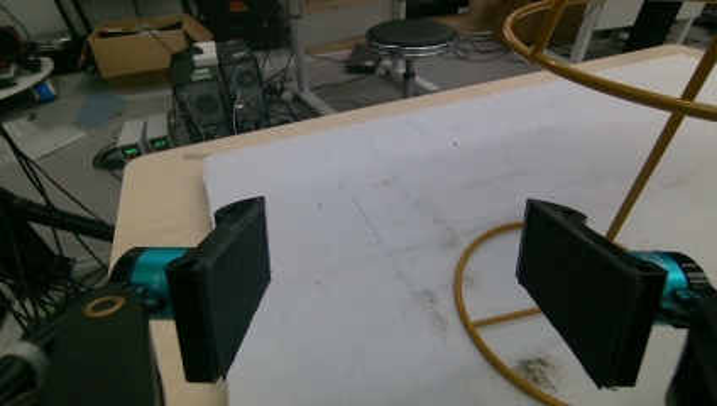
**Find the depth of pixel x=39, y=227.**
118.1cm

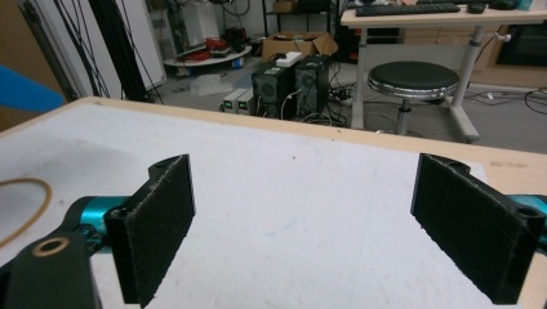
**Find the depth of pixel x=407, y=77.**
102.8cm

